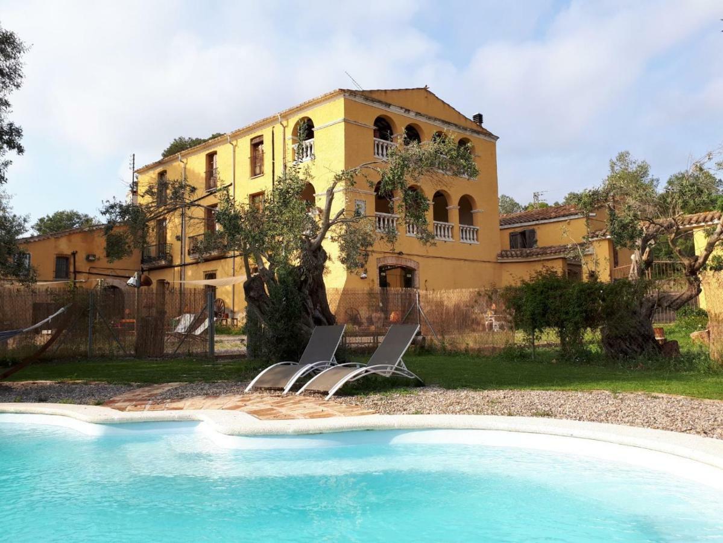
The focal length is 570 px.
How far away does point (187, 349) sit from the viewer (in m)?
14.9

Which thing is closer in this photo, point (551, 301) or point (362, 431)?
point (362, 431)

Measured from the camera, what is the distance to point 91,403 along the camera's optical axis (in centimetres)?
761

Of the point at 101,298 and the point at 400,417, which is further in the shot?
the point at 101,298

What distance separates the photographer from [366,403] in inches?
287

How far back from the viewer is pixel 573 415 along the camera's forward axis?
239 inches

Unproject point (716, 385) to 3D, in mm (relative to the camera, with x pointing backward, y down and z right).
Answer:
(-8109, 1630, 5084)

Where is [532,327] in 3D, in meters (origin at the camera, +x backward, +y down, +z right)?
(-12.84, 1.27, 3.87)

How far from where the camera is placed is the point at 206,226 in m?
26.7

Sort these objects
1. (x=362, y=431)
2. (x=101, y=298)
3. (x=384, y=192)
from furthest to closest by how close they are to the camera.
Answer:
(x=101, y=298) → (x=384, y=192) → (x=362, y=431)

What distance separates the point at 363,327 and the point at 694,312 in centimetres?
1020

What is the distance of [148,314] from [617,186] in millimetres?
12144

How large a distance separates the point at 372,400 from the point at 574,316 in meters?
6.25

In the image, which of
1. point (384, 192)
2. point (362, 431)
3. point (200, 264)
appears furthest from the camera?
point (200, 264)

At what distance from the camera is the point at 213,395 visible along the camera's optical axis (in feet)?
27.0

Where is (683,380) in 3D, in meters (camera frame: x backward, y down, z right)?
(-8.77, 1.69, 4.99)

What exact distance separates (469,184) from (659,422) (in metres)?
19.8

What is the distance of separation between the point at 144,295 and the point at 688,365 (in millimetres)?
12488

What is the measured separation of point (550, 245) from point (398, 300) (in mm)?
13654

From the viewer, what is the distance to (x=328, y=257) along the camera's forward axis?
13.1m

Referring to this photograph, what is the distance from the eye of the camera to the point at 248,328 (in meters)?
12.3

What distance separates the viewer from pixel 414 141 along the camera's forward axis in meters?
11.0

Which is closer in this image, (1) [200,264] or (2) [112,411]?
(2) [112,411]
